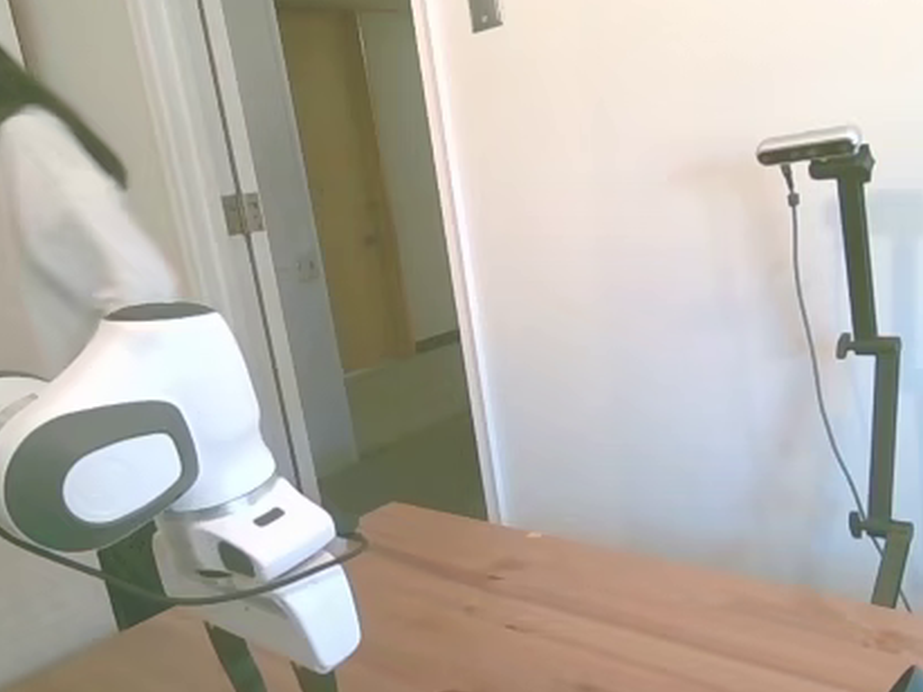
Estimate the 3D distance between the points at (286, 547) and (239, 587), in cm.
8.7
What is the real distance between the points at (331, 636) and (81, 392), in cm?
22.5
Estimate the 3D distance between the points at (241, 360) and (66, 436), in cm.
12.7
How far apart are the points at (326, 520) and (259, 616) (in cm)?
9.3
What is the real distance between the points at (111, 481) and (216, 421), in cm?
8.2
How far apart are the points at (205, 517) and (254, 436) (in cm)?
6.3
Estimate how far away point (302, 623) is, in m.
0.589
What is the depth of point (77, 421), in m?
0.510
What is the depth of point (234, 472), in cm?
59.7
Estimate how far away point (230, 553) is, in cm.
59.0
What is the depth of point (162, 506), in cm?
54.3
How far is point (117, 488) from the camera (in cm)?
52.0
